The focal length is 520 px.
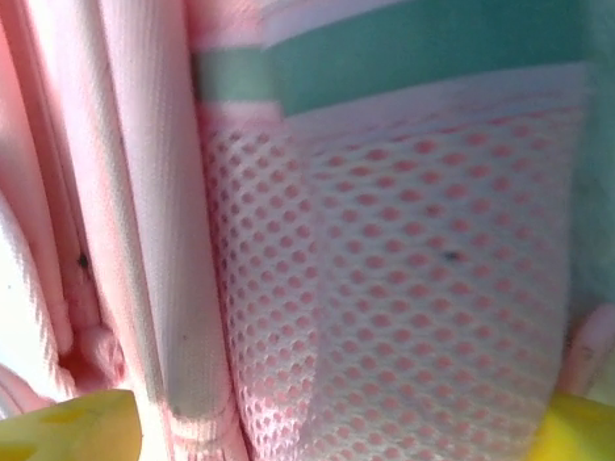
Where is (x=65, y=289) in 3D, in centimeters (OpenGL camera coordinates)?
(-5.1, -1.2, -10.8)

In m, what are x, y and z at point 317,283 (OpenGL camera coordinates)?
(0.002, -0.009, -0.086)

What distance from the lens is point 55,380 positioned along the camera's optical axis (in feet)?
0.35

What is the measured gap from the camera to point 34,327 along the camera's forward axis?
0.10 m

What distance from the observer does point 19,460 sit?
0.07 m

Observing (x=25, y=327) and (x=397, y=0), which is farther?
(x=25, y=327)

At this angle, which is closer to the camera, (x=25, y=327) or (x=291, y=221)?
(x=291, y=221)

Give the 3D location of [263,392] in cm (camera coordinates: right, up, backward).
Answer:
(-0.8, -3.0, -9.6)

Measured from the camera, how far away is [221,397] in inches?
3.99

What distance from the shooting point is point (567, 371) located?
0.09 metres

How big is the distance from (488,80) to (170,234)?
0.06m

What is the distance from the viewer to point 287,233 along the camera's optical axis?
0.09 meters

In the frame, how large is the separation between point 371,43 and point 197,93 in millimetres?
31

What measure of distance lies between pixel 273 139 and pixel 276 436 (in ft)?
0.18

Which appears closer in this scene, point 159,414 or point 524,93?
point 524,93

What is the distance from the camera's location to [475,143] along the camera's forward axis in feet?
0.24

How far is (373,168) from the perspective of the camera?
7.7 centimetres

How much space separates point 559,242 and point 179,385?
0.07 metres

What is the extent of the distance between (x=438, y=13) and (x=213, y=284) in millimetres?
59

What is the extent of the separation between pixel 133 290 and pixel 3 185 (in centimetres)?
3.4

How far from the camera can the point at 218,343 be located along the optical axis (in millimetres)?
99
